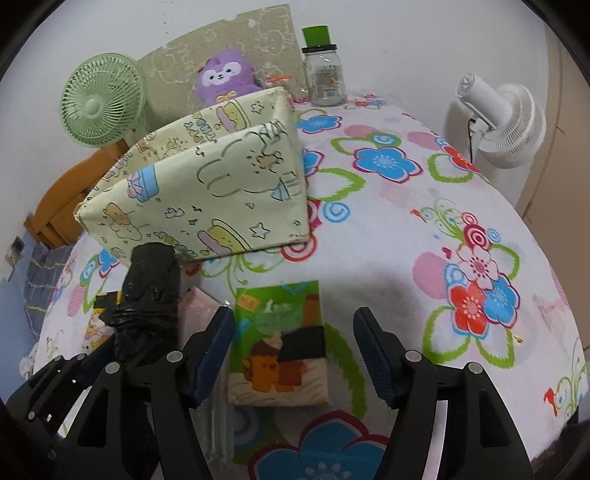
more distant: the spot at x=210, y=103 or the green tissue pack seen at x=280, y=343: The spot at x=210, y=103
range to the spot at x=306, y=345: 4.4 inches
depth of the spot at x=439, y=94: 17.7 inches
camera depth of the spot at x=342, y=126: 12.3 inches
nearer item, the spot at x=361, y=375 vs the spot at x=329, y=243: The spot at x=361, y=375
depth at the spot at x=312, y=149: 10.9 inches
